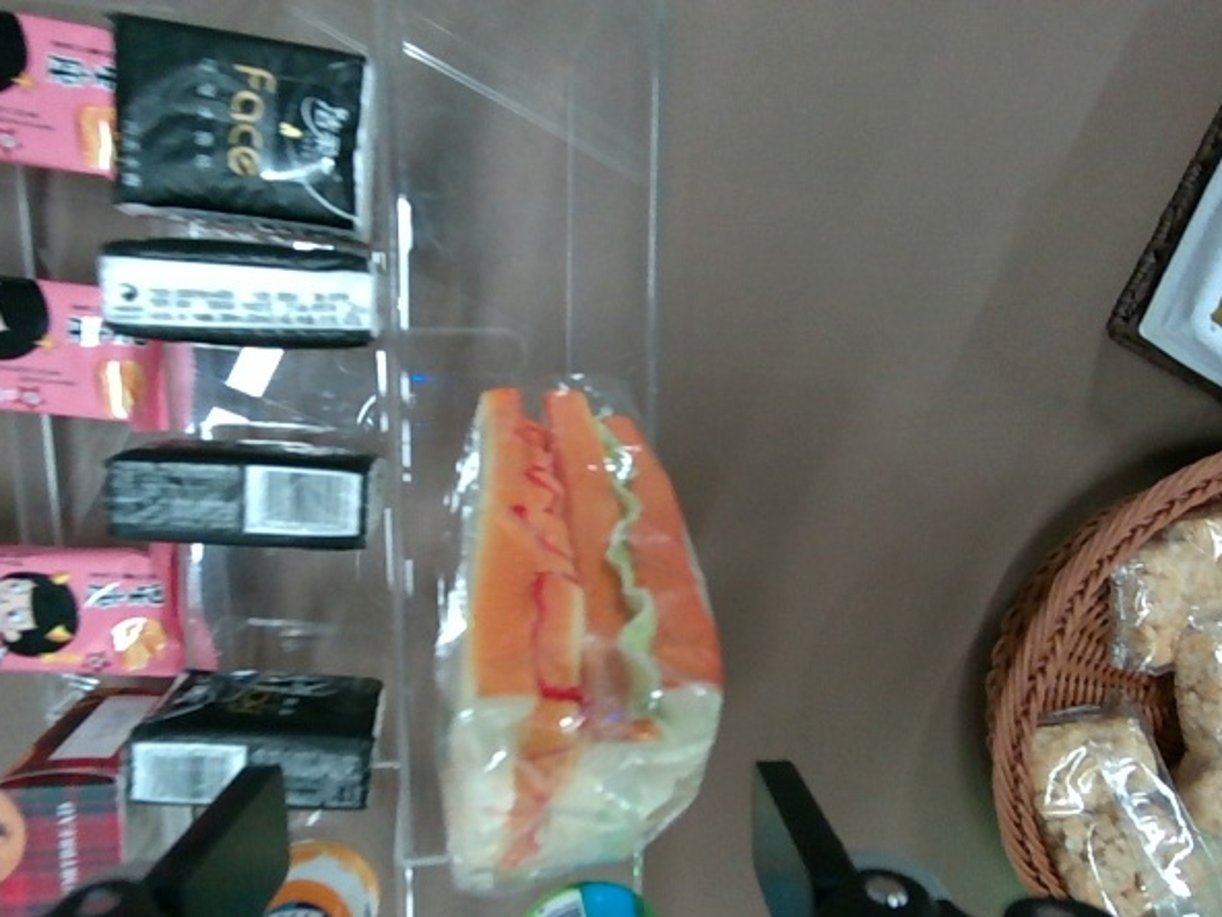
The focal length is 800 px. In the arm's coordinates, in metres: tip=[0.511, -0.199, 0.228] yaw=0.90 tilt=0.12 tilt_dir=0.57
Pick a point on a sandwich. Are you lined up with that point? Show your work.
Sandwich: pixel (579, 639)
Spot straight below the gripper: (526, 770)
Gap right in the picture ≈ 0.011 m
Gap up in the picture ≈ 0.028 m
Picture right, in the arm's axes = (cos(yaw), sin(yaw)) = (cos(0.90), sin(0.90)) = (0.622, 0.783)
Picture up, in the arm's axes = (-sin(yaw), cos(yaw)) = (-0.783, 0.622)
Move = gap right × picture right + gap up × picture up = 0.011 × (0.622, 0.783) + 0.028 × (-0.783, 0.622) = (-0.015, 0.026) m
Target = tip + move = (0.511, -0.199) + (-0.015, 0.026) = (0.496, -0.173) m
Length of the move = √((-0.015)² + 0.026²) = 0.030 m
Lined up (within 0.02 m)? 0.030 ≥ 0.02, so no
